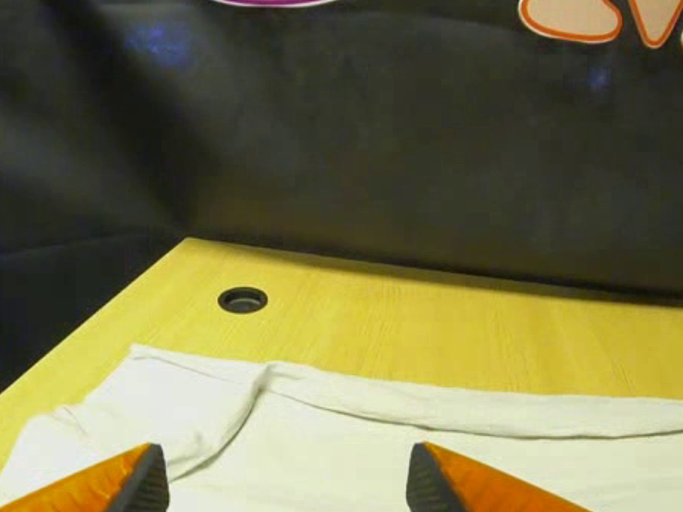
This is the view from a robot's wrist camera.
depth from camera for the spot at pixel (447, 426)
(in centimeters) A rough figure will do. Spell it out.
Twenty-eight centimetres.
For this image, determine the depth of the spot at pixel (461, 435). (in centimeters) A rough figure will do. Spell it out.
Twenty-eight centimetres.
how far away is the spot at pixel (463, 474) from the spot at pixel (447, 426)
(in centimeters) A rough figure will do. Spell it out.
Nineteen centimetres.
